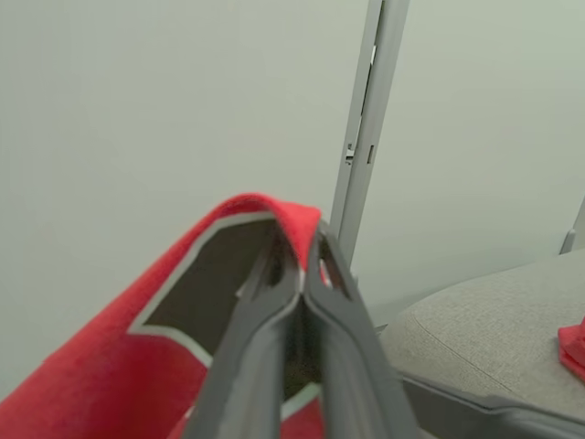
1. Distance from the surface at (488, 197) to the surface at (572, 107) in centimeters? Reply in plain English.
Roughly 34.7 cm.
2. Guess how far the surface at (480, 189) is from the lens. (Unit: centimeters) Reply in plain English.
It's about 105.0 cm away.
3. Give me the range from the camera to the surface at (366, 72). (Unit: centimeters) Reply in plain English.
Maybe 73.6 cm.
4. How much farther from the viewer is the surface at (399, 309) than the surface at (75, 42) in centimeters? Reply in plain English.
It's 59.0 cm farther away.
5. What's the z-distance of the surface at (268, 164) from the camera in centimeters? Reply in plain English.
69.2 cm, roughly.
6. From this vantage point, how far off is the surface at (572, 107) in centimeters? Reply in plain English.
Around 113.7 cm.
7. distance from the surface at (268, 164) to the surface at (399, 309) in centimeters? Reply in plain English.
About 56.2 cm.
